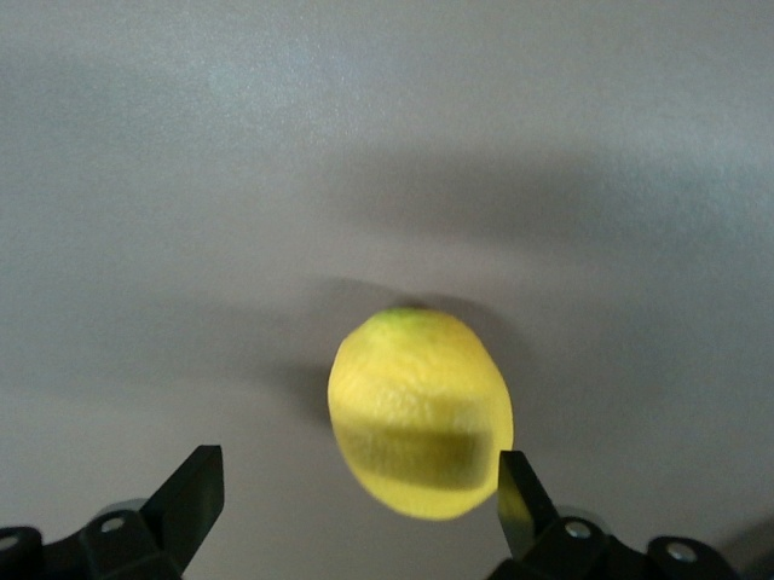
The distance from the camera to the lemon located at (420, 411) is 0.15 m.
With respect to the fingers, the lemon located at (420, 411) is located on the right.
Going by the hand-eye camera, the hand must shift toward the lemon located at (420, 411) up.
